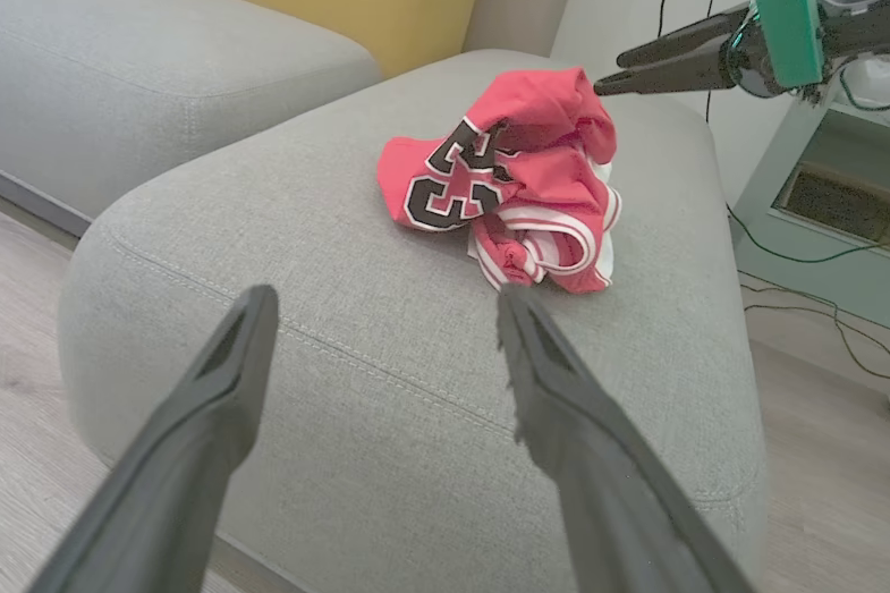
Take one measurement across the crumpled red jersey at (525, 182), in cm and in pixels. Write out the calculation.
Physical span ≈ 17.2 cm
Edges: (380, 190), (608, 179)
Apparent span = √((608 - 380)² + (190 - 179)²) = 228 px
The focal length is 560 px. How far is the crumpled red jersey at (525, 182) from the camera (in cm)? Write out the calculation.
Depth = focal length · physical span / apparent span = 560 · 17.2 / 228 = 42.2 cm
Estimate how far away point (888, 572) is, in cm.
68.7
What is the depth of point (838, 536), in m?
0.724
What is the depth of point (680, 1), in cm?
127.4
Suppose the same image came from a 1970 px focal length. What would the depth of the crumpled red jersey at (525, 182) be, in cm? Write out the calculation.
Depth = focal length · physical span / apparent span = 1970 · 17.2 / 228 = 148.6 cm
